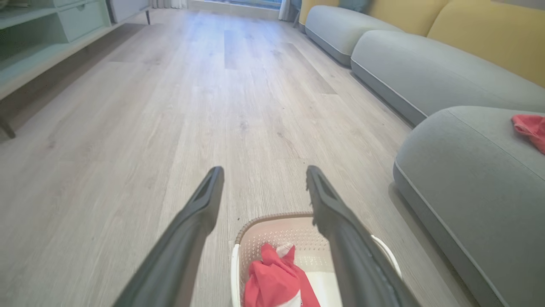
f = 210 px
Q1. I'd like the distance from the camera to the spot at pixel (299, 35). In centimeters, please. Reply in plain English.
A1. Along the camera's viewing axis, the spot at pixel (299, 35) is 266.7 centimeters out.

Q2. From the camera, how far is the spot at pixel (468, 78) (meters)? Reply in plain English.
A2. Along the camera's viewing axis, the spot at pixel (468, 78) is 0.893 meters out.

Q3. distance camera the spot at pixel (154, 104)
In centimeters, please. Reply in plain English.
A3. The spot at pixel (154, 104) lies at roughly 101.9 centimeters from the camera.

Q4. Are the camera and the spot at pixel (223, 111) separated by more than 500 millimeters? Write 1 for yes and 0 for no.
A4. 1

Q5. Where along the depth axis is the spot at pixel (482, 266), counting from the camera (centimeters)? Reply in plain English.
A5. Looking through the camera, the spot at pixel (482, 266) is about 44.3 centimeters away.

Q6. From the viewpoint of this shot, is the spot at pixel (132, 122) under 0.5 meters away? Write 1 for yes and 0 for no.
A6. 0

